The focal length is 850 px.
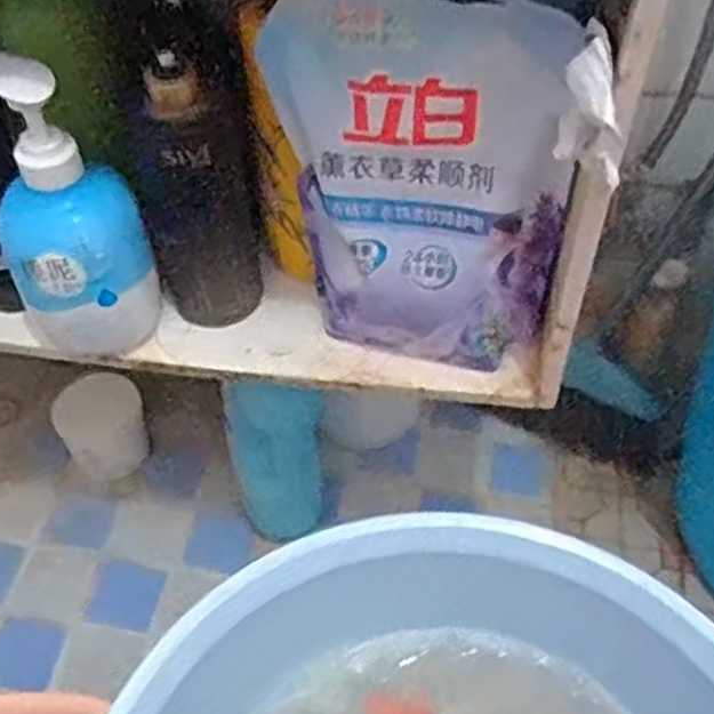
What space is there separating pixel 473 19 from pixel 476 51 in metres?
0.016

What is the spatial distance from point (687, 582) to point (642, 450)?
146 mm

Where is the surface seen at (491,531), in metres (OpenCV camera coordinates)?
(0.084, 0.110, 0.525)

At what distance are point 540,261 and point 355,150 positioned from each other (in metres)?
0.135

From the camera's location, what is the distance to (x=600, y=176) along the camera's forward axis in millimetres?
415

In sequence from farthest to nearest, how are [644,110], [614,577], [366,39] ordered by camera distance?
[644,110] > [614,577] > [366,39]

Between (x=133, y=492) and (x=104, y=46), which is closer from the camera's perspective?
(x=104, y=46)

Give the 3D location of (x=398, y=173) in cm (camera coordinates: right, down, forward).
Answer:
(2.4, -10.5, 49.6)

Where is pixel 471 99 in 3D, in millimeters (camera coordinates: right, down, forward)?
(61, -137, 463)

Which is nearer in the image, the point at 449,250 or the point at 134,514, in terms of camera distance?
the point at 449,250

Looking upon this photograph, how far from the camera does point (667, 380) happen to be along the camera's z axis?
0.915 m

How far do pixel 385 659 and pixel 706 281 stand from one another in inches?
23.65

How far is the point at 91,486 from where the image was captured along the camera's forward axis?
0.901 meters

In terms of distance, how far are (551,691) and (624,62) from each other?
1.272 feet

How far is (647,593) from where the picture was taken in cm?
50.0

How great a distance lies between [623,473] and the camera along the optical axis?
929mm

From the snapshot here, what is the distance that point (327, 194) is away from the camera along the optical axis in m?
0.512

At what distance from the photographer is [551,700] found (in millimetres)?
545

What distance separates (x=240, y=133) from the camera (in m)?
0.561

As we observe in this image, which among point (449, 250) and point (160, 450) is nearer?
point (449, 250)

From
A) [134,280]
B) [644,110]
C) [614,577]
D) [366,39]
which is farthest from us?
[644,110]

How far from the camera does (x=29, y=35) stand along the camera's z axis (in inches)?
19.67

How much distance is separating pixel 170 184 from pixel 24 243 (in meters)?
0.101
